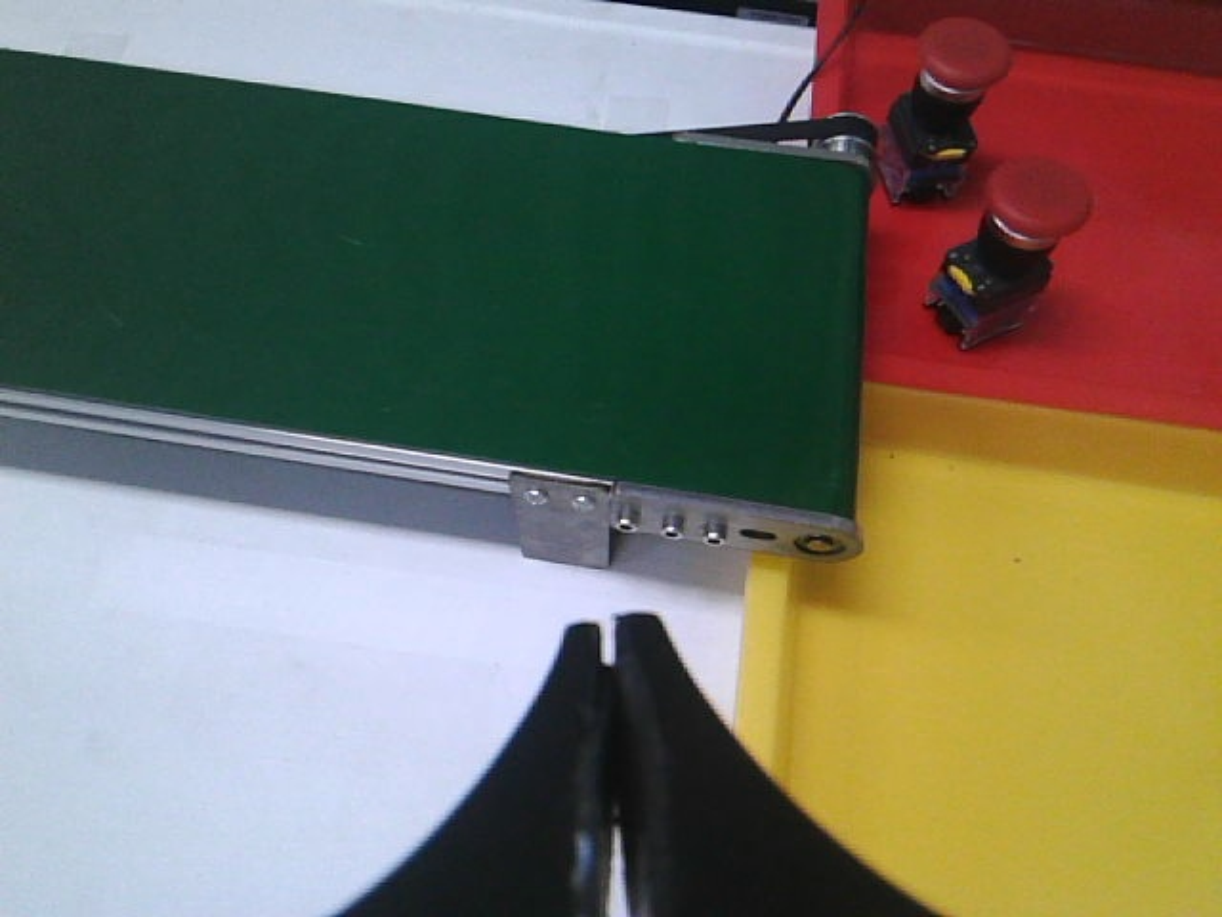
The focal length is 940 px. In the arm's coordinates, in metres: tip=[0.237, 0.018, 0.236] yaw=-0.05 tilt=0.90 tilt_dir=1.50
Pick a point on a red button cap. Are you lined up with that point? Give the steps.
Red button cap: at (965, 52)
Going straight down, the gripper lands at: (614, 893)
Error right in the picture: about 0.147 m
Error up in the picture: about 0.300 m
Picture right, in the arm's axes = (cos(yaw), sin(yaw)) = (cos(-0.05), sin(-0.05)) = (0.999, -0.050)
Picture up, in the arm's axes = (-sin(yaw), cos(yaw)) = (0.050, 0.999)
Move = error right * picture right + error up * picture up = 0.147 * (0.999, -0.050) + 0.300 * (0.050, 0.999) = (0.162, 0.292) m
Target = tip + move = (0.237, 0.018) + (0.162, 0.292) = (0.399, 0.310) m
Length of the move = sqrt(0.162^2 + 0.292^2) = 0.334 m
Lined up (within 0.02 m)? 0.334 >= 0.02, so no
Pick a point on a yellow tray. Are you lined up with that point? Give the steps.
Yellow tray: at (986, 698)
Going straight down, the gripper lands at: (614, 893)
Error right in the picture: about 0.133 m
Error up in the picture: about 0.061 m
Picture right, in the arm's axes = (cos(yaw), sin(yaw)) = (cos(-0.05), sin(-0.05)) = (0.999, -0.050)
Picture up, in the arm's axes = (-sin(yaw), cos(yaw)) = (0.050, 0.999)
Move = error right * picture right + error up * picture up = 0.133 * (0.999, -0.050) + 0.061 * (0.050, 0.999) = (0.136, 0.054) m
Target = tip + move = (0.237, 0.018) + (0.136, 0.054) = (0.373, 0.072) m
Length of the move = sqrt(0.136^2 + 0.054^2) = 0.146 m
Lined up (within 0.02 m)? 0.146 >= 0.02, so no
